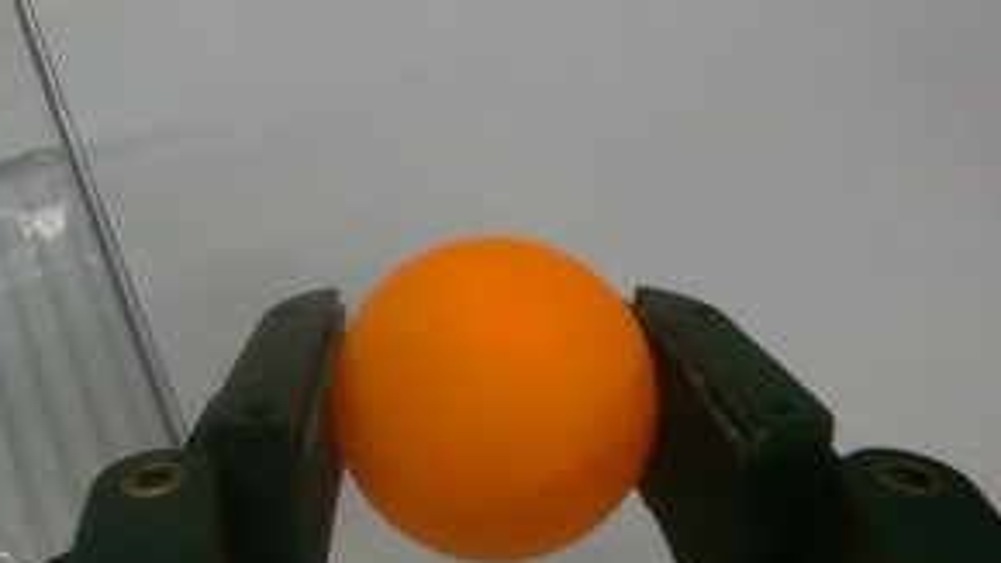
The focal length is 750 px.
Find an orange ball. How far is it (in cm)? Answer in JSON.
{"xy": [491, 381], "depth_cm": 6.8}
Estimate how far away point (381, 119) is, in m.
0.272
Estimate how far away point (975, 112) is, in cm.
32.3
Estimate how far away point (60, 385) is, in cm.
20.5
